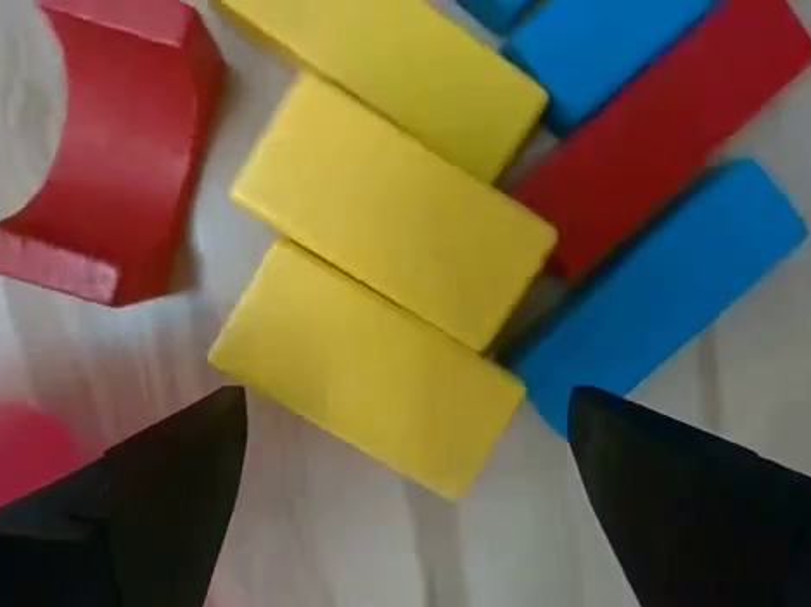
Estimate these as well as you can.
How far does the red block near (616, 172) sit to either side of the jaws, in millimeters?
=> 50 mm right.
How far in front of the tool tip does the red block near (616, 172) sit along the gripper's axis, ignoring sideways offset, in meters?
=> 0.033 m.
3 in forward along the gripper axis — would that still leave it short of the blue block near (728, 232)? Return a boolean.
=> False
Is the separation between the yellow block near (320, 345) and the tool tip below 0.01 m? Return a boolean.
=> False
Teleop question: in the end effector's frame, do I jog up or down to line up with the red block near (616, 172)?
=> Up.
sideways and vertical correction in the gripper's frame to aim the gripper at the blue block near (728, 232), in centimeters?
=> 7.7 cm right / 3.0 cm up.
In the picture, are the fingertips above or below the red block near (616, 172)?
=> Below.
